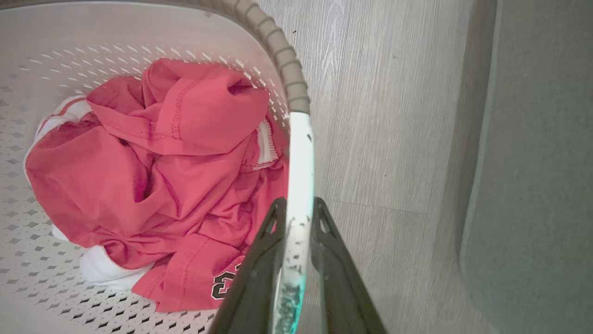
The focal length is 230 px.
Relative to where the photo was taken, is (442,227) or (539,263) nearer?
(539,263)

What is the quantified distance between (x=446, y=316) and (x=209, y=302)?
0.441m

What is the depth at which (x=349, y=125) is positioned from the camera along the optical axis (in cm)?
41.5

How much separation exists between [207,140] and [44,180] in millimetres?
156

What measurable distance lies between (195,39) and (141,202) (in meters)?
0.126

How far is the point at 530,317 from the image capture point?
204 millimetres

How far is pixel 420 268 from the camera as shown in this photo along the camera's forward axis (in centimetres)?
40.8

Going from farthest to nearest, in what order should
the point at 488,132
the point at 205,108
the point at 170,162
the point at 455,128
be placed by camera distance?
the point at 455,128 → the point at 488,132 → the point at 170,162 → the point at 205,108

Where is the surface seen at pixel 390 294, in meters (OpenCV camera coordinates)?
(0.174, 0.235, 0.415)

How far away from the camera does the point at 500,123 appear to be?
23.6 centimetres

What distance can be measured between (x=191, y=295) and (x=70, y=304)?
0.329ft

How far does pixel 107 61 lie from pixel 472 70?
50.1cm

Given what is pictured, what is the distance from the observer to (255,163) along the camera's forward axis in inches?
7.93

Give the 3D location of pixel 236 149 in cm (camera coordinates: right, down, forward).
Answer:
(-4.7, -1.3, 18.1)

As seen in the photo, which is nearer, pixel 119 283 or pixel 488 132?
pixel 119 283

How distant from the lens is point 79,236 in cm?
19.6

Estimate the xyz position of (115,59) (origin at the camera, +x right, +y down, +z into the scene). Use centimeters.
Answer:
(-13.9, -8.3, 17.3)

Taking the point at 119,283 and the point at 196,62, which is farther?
the point at 119,283

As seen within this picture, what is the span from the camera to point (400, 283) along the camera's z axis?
413 mm

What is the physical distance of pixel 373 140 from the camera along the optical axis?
1.347 ft

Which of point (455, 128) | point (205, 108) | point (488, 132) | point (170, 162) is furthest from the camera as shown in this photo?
point (455, 128)

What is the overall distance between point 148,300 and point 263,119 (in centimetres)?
18.0

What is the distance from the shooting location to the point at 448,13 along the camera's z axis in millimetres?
386
